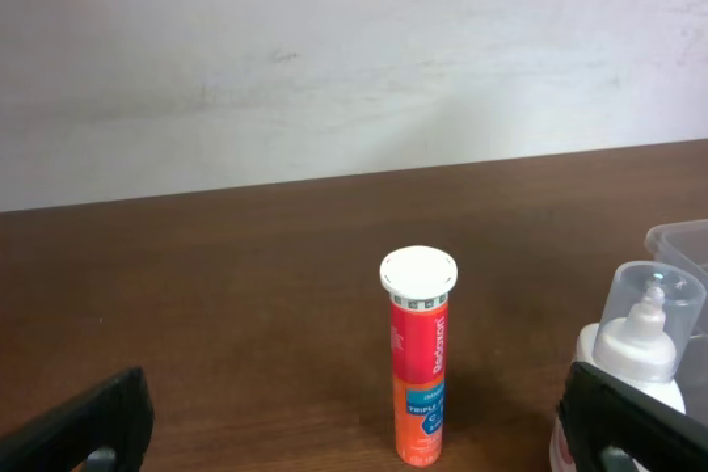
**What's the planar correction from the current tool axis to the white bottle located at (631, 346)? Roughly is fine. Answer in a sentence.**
In gripper coordinates, pointing the fingers straight at the white bottle located at (631, 346) calls for a shift of 12 cm to the right and 5 cm down.

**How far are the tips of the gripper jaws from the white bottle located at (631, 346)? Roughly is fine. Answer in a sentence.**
The distance from the fingertips to the white bottle located at (631, 346) is 15 cm.

